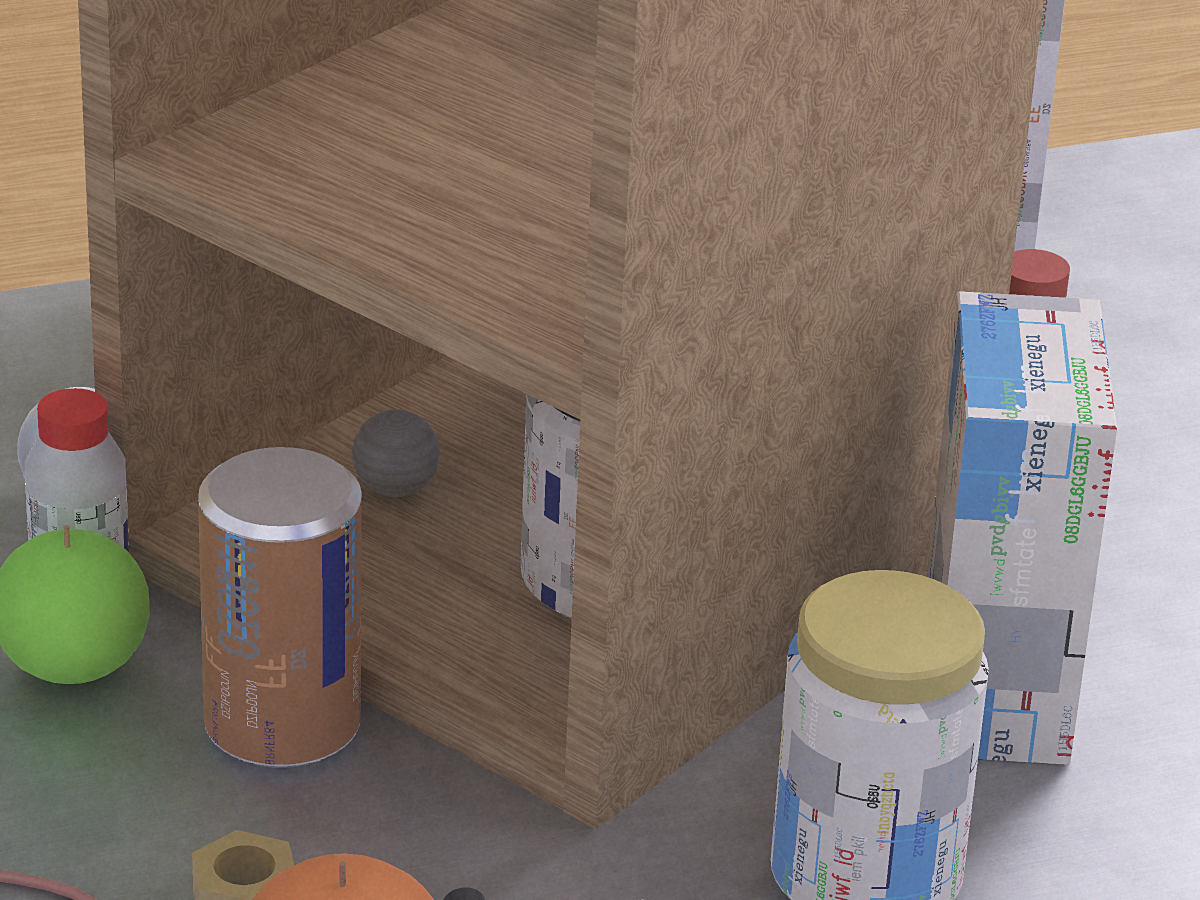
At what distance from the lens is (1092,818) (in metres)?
1.495

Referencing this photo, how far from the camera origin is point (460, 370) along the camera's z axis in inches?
68.40

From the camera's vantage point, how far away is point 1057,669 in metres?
1.497

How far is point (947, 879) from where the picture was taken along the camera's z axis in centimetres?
142.4

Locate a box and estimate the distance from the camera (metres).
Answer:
[1026,505], 1.454 metres

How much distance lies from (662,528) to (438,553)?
0.206 m

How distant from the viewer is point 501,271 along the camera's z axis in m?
1.439

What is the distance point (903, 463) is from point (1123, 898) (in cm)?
22.4

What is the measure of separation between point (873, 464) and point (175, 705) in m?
0.316

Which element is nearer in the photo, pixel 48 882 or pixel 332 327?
pixel 48 882

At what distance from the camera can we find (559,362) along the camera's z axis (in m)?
1.382

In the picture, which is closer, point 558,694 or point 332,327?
point 558,694

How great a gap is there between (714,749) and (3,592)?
30.7 centimetres

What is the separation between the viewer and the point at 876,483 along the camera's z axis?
155.5cm

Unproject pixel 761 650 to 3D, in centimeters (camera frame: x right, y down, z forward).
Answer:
(6.9, 8.5, 153.0)

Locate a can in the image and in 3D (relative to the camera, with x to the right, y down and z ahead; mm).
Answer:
[281,606], at (-128, 63, 1452)

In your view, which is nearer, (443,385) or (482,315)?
(482,315)

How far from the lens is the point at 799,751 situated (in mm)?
1397

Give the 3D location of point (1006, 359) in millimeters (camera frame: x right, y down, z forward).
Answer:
(166, -37, 1471)
